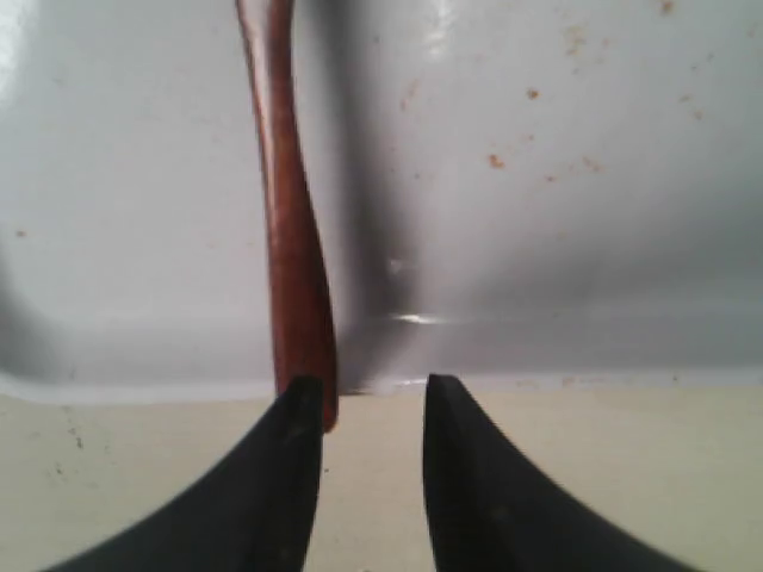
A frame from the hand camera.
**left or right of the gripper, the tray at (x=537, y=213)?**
Right

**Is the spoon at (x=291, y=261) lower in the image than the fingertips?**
No

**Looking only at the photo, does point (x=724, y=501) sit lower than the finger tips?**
Yes

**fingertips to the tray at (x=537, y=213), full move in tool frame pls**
3.8cm right, then 3.4cm up, then 3.1cm forward

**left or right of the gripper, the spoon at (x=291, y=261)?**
Left

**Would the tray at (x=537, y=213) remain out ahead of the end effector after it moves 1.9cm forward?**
Yes

